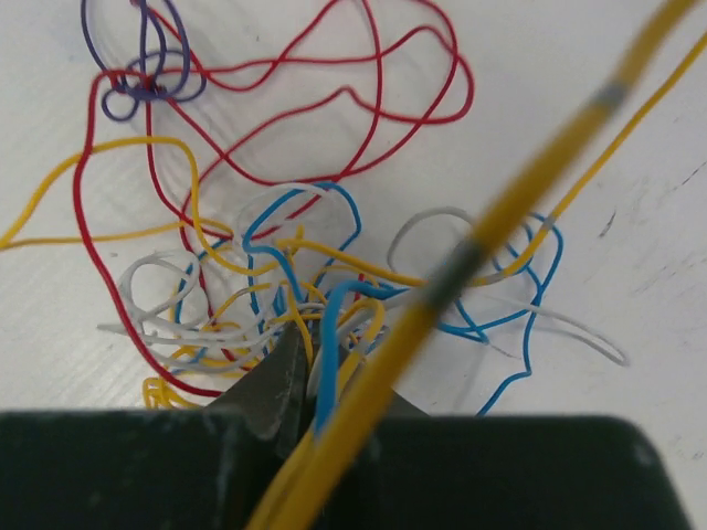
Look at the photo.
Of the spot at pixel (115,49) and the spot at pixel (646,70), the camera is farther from the spot at pixel (646,70).
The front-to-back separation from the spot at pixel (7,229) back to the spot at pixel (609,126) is 1.3 inches.
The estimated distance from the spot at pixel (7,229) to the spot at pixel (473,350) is 7.5 inches.
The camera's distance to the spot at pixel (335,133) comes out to 7.5 inches.
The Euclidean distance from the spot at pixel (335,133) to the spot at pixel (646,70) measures 5.3 inches.
